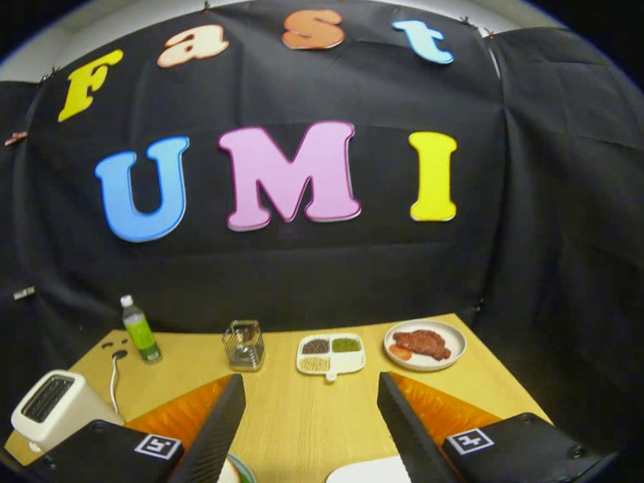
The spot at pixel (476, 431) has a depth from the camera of 6.0 cm.
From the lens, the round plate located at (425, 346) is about 55.7 cm away.
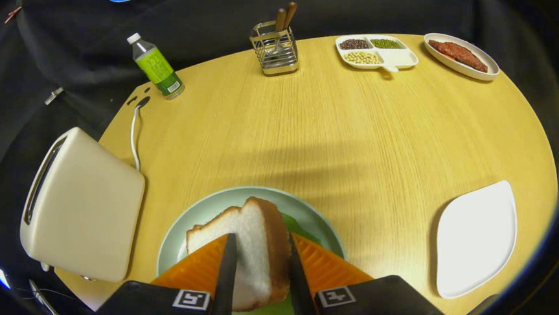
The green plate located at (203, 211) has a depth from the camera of 21.5 cm.
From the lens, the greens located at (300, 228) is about 19.2 cm away.
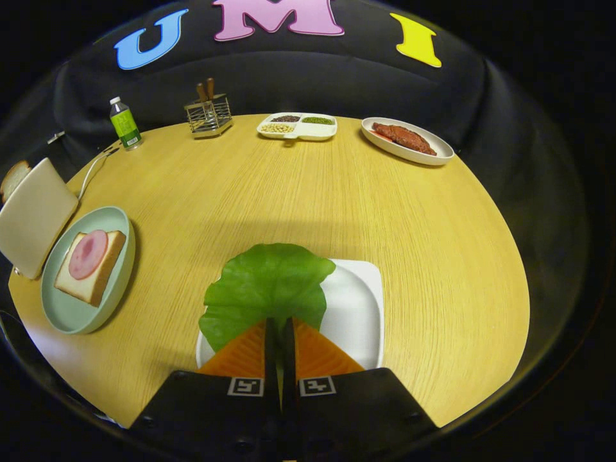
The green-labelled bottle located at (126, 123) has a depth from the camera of 33.5 cm.
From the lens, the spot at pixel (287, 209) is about 24.1 cm away.
